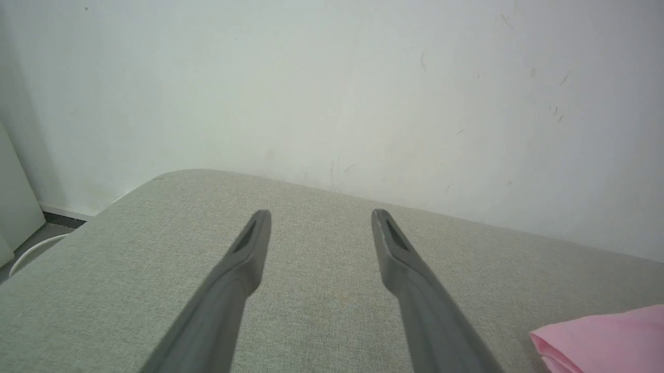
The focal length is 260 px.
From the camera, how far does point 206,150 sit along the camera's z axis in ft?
1.903

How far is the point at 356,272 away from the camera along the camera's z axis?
0.266 metres

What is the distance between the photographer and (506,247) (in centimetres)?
37.1

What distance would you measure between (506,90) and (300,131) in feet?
1.324

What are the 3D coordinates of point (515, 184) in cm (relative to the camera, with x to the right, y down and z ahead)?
(40.7, 1.1, 55.8)

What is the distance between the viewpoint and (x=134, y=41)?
0.481m

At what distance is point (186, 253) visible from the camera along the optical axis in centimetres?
25.8

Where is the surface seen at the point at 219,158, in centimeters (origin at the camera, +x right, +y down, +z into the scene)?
(-25.5, -4.7, 58.8)

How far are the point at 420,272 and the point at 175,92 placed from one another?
60.3 centimetres

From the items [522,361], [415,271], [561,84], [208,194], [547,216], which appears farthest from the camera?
[547,216]

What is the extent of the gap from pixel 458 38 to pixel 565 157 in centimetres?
34.5

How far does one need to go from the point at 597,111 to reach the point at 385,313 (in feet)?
1.919

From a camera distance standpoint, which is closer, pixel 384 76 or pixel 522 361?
pixel 522 361

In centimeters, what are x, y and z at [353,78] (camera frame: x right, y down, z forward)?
(4.2, -19.1, 48.5)

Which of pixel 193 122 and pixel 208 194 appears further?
pixel 193 122

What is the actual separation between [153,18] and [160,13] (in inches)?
0.66

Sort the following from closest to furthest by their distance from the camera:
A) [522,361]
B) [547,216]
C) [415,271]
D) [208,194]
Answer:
[415,271] < [522,361] < [208,194] < [547,216]

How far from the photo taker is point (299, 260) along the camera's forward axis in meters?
0.269

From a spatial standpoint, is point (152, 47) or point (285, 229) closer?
point (285, 229)

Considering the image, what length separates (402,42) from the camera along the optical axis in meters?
0.450

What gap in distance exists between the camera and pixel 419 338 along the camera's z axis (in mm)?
61

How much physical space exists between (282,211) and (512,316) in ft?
0.923

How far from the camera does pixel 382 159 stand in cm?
55.6
